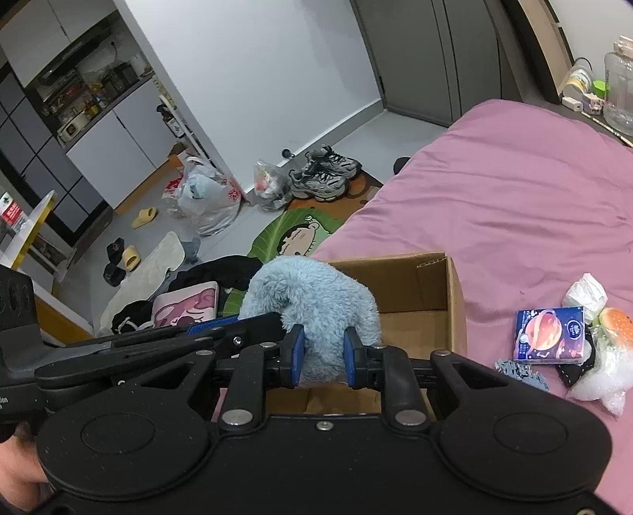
Point (167, 310) — depth? Answer in inches. Just the number.

37.3

For this image, is point (122, 261) less than 33 inches away from the camera? Answer yes or no.

no

Point (167, 310) and point (264, 105): distance? Answer in inches. Just the number.

35.7

Report the depth value at point (264, 105). Answer in inches. Just the number.

43.7

